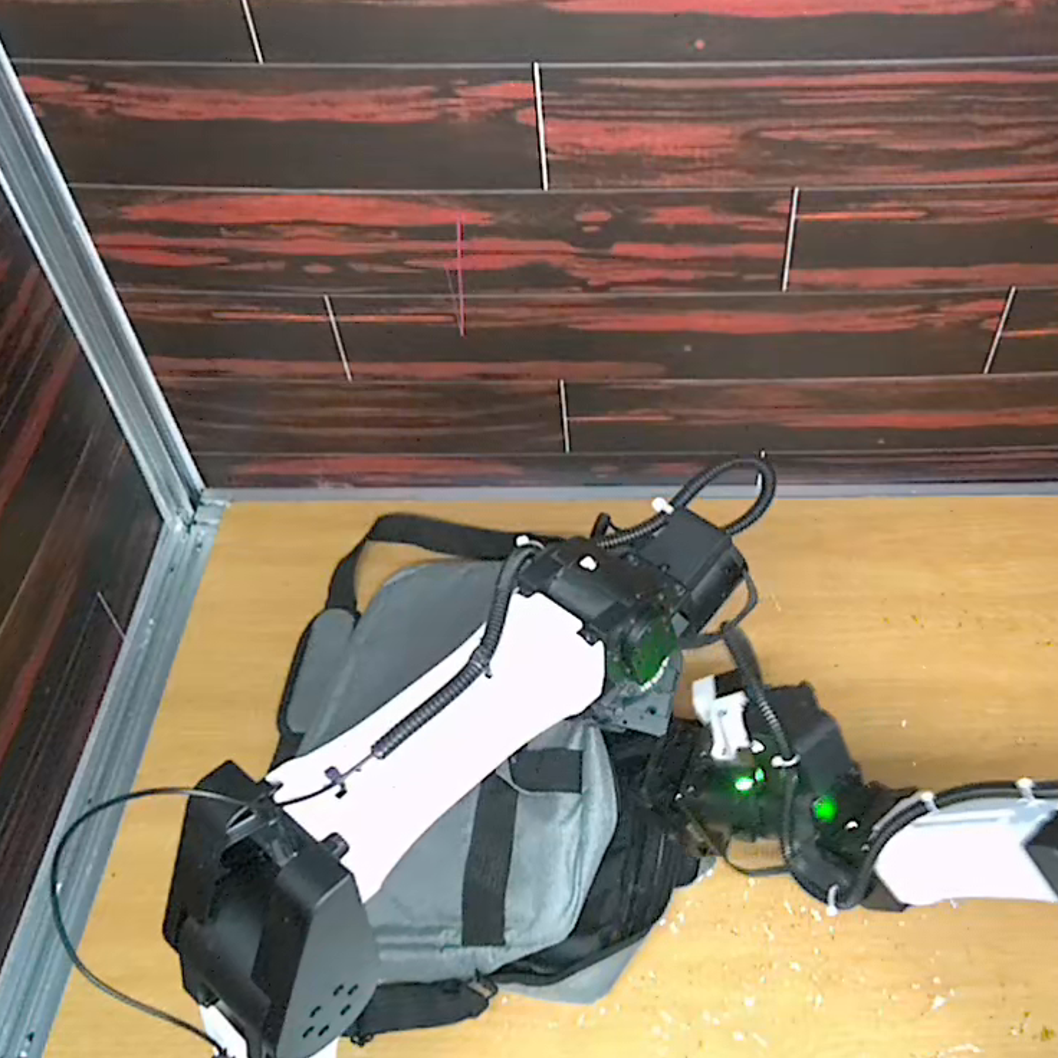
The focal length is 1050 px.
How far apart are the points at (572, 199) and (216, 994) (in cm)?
72.5
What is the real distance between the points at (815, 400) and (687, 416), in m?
0.14
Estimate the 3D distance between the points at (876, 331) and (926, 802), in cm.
57.2
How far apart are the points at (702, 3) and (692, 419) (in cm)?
43.4
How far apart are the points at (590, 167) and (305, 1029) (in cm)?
73.8
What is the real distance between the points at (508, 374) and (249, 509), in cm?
36.1
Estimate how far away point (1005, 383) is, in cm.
113.5
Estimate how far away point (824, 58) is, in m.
0.86
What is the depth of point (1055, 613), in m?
1.12
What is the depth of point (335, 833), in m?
0.47
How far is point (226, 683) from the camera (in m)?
1.07
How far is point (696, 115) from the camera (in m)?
0.90
